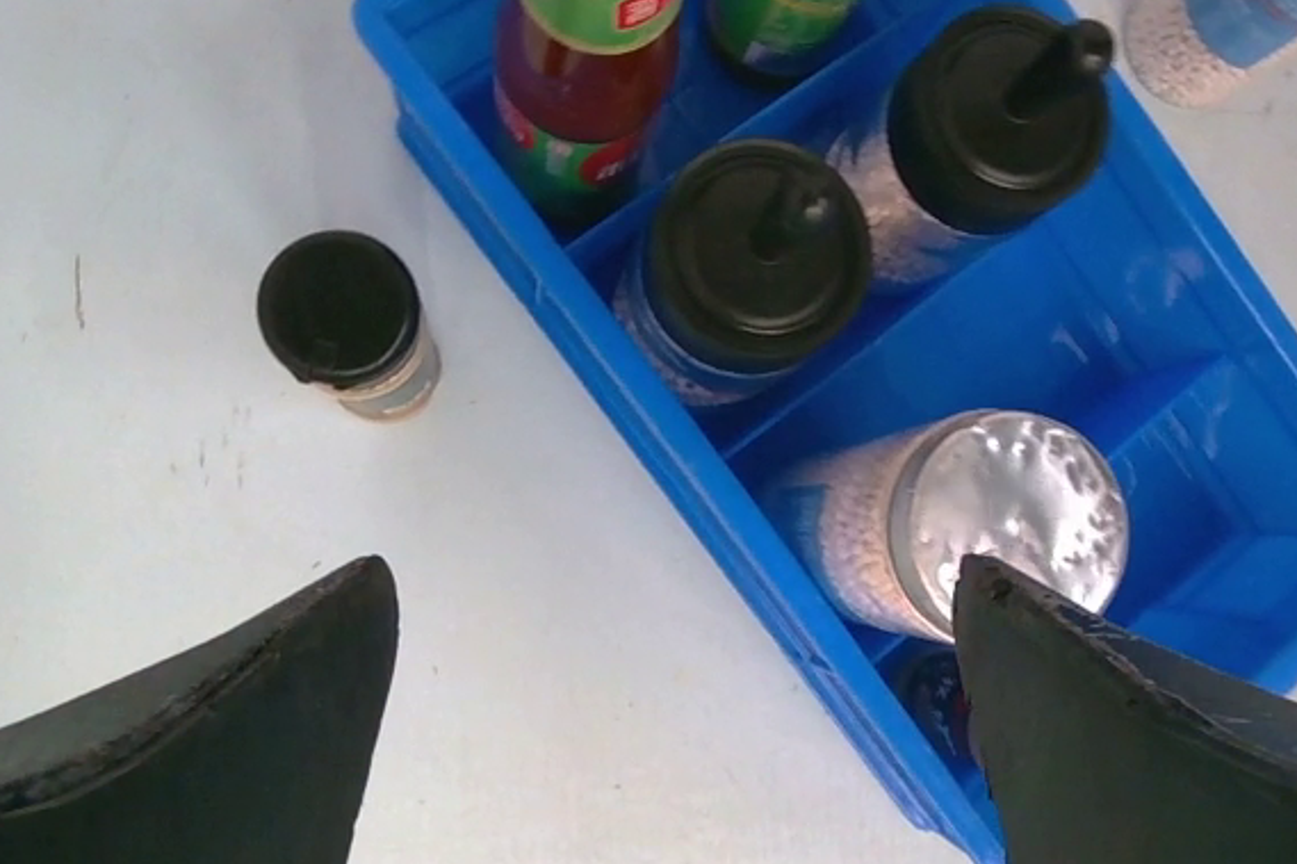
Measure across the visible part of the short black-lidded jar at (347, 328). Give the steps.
Physical size: about 3.9 cm
Edges: (273, 353), (421, 304)
Apparent size = sqrt((421 - 273)^2 + (353 - 304)^2) = 156 px
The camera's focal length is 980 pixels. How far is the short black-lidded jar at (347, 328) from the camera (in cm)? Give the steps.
Distance from the camera = focal length * physical size / apparent size = 980 * 3.9 / 156 = 24.5 cm
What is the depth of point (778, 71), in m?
0.367
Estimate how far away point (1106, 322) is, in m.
0.392
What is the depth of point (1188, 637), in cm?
36.6
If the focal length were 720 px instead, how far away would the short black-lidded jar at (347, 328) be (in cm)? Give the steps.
Distance from the camera = focal length * physical size / apparent size = 720 * 3.9 / 156 = 18.0 cm
